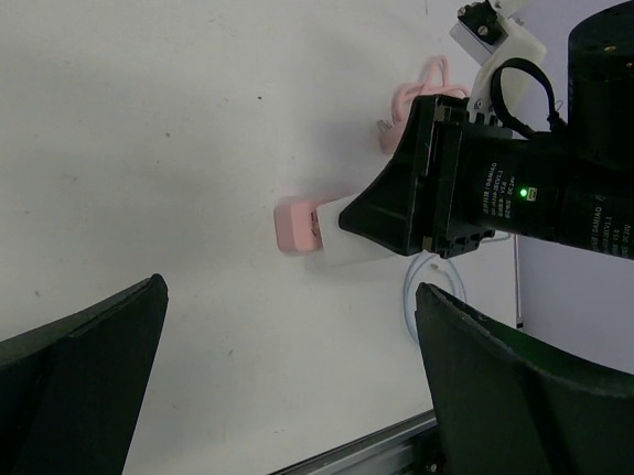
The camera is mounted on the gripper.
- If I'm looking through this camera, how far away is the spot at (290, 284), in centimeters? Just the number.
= 39.9
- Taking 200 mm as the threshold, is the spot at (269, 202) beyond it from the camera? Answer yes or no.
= Yes
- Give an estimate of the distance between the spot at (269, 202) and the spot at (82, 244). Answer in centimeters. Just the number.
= 15.9
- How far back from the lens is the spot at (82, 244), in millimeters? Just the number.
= 281
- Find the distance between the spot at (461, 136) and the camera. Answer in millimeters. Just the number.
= 250
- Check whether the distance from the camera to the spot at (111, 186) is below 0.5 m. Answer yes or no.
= Yes
